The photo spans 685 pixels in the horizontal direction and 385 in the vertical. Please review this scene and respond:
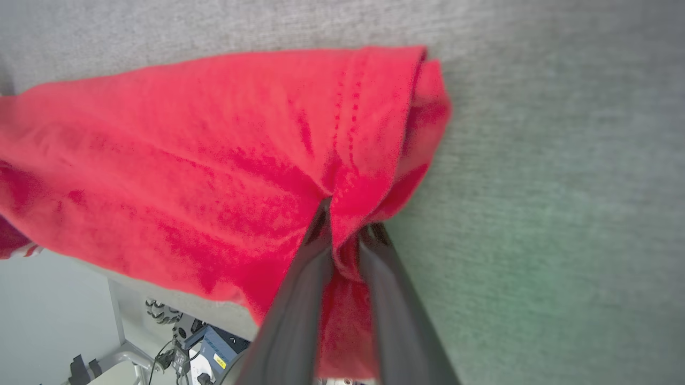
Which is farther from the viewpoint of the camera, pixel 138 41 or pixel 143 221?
pixel 143 221

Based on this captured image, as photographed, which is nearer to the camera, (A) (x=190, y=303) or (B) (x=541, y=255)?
(B) (x=541, y=255)

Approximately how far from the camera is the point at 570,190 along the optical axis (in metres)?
0.07

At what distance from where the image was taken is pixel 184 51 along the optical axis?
101 millimetres

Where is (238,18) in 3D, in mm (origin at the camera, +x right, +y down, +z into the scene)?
(-35, -58, 88)

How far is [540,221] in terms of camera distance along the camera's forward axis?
6.9 cm

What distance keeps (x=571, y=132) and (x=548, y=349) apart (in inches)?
2.65

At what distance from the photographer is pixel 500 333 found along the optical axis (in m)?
0.08

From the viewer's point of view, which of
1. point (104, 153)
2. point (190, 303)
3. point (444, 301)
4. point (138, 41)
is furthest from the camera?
point (190, 303)

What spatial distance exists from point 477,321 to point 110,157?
18.5cm

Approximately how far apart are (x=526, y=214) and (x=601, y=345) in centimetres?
4.7

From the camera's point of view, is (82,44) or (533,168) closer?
(533,168)

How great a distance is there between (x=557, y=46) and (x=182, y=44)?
123 millimetres

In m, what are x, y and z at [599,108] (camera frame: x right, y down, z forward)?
(0.060, -0.019, 0.058)

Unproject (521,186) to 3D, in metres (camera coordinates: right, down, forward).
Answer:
(0.048, -0.001, 0.069)

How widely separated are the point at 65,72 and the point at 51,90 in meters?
0.02

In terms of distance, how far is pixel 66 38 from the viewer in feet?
0.43

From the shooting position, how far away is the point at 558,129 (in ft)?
0.20

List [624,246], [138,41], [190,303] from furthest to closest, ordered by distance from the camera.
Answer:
[190,303]
[138,41]
[624,246]

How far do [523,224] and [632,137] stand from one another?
0.102ft

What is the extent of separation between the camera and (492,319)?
84 millimetres

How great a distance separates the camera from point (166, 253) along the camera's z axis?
0.463ft

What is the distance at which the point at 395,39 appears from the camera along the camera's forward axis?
7.0 cm
